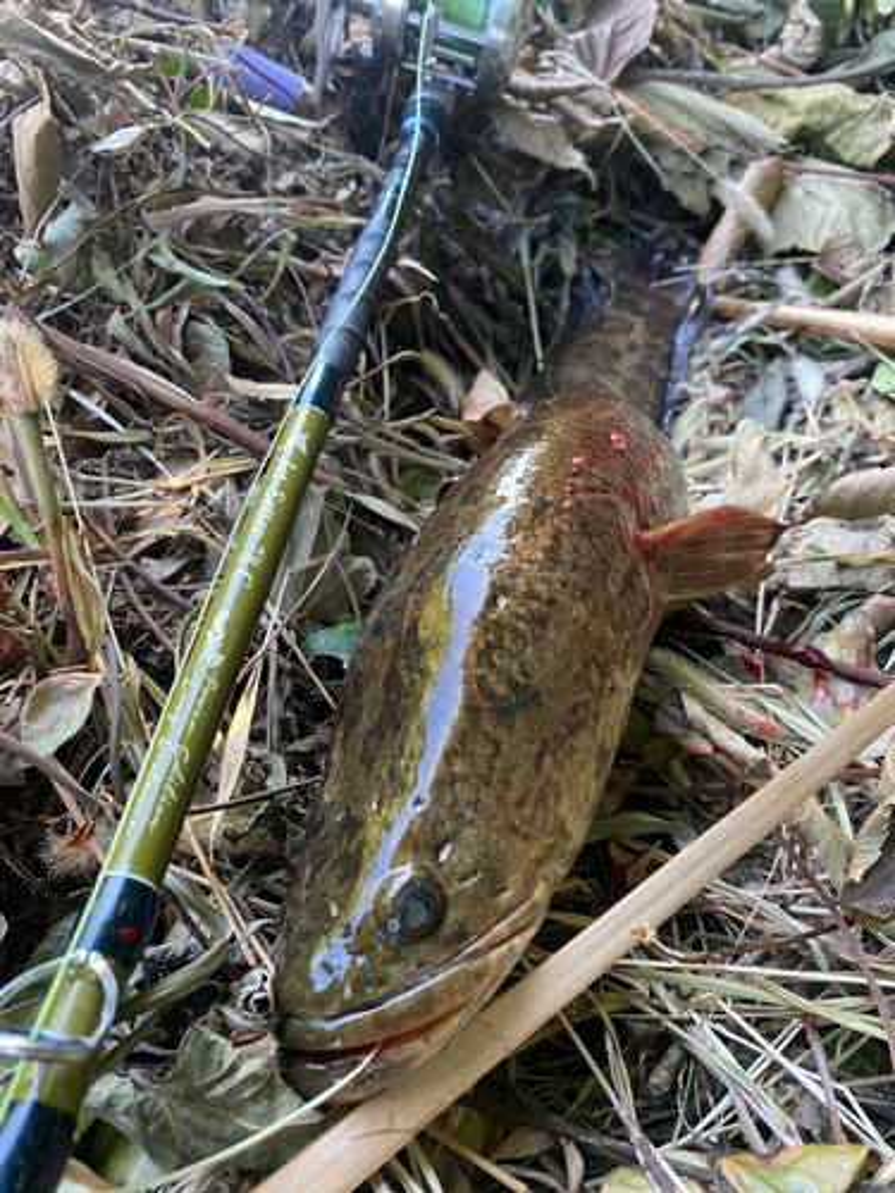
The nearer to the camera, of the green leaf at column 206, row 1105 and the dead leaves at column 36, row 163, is the green leaf.
